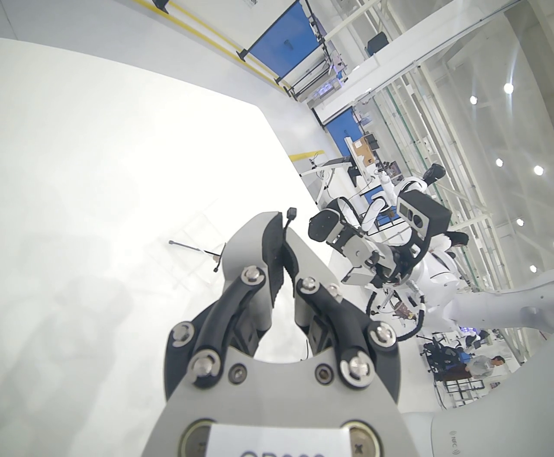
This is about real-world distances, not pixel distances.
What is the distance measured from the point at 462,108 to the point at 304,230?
5.882m

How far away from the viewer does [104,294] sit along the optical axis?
0.622 feet

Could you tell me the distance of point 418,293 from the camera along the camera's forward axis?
1.027 feet

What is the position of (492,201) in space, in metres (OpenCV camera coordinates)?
(4.934, -0.634, 4.564)

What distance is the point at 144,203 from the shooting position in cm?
26.0

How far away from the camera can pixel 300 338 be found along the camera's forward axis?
40.2 centimetres

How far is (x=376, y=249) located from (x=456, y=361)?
18.114 ft

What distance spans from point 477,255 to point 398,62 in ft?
16.209

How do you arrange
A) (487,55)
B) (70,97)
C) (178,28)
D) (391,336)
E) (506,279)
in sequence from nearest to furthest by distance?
(391,336)
(70,97)
(178,28)
(487,55)
(506,279)

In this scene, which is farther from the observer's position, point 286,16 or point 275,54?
point 275,54

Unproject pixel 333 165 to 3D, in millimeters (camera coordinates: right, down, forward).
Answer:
(653, -806, 2662)

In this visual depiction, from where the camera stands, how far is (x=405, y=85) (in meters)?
4.469

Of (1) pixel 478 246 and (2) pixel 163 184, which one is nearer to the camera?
(2) pixel 163 184

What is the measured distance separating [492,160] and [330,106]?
3786 mm

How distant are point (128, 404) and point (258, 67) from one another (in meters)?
4.187

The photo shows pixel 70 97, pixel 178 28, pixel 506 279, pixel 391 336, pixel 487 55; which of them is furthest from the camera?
pixel 506 279

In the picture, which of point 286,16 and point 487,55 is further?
point 487,55

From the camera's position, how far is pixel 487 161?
14.181ft

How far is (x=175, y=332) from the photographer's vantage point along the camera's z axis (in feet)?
0.228

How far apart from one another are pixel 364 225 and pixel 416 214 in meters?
2.844

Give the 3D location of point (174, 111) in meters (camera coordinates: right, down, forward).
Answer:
(-0.202, -0.219, 0.374)

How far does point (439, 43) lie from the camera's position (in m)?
3.192

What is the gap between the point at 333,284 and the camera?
0.295 feet
